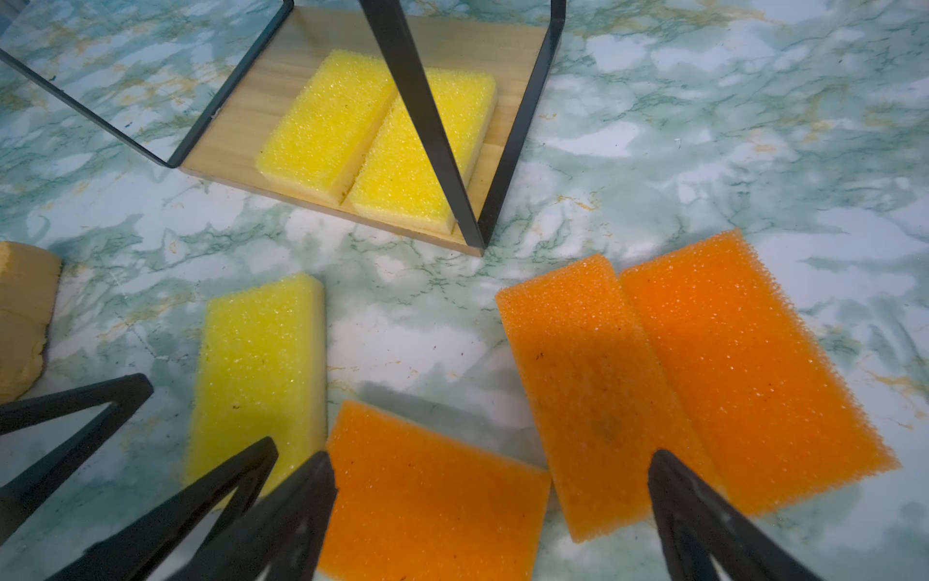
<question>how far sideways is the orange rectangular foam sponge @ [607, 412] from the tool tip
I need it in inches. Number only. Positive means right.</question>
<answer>+2</answer>
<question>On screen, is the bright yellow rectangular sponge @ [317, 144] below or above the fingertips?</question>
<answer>above</answer>
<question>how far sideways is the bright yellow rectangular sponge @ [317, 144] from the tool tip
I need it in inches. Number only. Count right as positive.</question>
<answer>-5</answer>
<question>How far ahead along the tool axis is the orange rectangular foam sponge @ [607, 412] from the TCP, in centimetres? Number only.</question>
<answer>5</answer>
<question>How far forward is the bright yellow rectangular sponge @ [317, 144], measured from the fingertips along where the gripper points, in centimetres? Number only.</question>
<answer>19</answer>
